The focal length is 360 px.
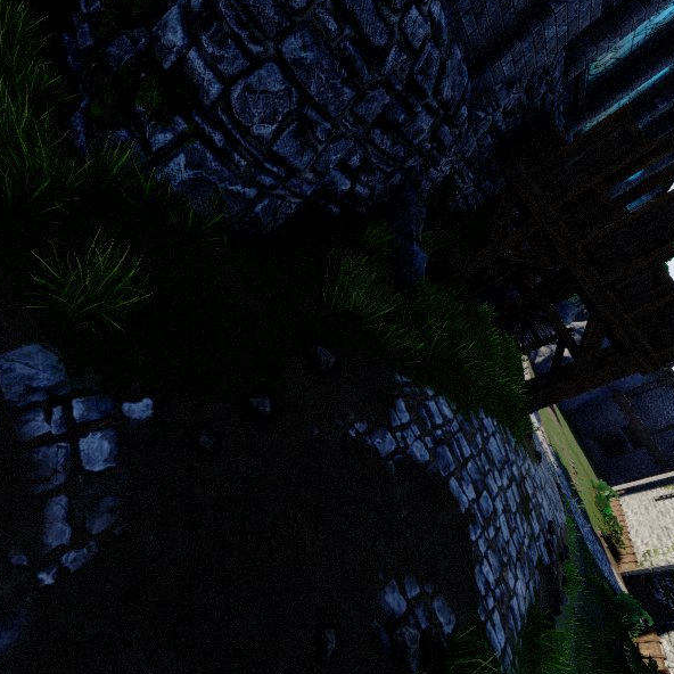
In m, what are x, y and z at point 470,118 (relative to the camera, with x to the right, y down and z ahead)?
(2.60, -4.24, 6.96)

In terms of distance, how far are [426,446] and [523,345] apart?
49.4 ft

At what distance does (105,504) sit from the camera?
109 inches

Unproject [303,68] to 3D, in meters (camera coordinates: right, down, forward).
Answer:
(-0.37, -2.95, 3.95)

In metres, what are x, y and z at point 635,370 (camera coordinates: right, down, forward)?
(6.45, 0.71, 7.80)

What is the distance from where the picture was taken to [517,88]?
6.97 metres

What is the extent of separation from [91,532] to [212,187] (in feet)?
12.0

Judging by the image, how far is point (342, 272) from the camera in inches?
232

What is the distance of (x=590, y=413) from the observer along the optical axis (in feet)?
134

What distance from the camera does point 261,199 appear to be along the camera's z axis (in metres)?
4.75

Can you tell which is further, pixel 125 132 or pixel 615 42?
pixel 615 42

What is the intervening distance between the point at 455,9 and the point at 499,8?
0.87m

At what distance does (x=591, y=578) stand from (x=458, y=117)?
2212cm

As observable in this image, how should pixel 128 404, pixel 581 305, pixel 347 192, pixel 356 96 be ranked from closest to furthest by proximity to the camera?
pixel 128 404
pixel 356 96
pixel 347 192
pixel 581 305

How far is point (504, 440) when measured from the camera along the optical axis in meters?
6.81

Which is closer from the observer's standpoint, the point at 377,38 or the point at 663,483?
the point at 377,38

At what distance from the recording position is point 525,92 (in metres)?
7.81

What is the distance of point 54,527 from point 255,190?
153 inches

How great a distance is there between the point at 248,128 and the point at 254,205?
0.90 metres

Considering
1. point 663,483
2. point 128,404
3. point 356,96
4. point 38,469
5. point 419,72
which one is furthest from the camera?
point 663,483

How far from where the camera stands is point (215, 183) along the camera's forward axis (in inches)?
172

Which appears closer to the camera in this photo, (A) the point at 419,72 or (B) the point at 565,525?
(A) the point at 419,72

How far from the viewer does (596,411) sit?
4063 centimetres
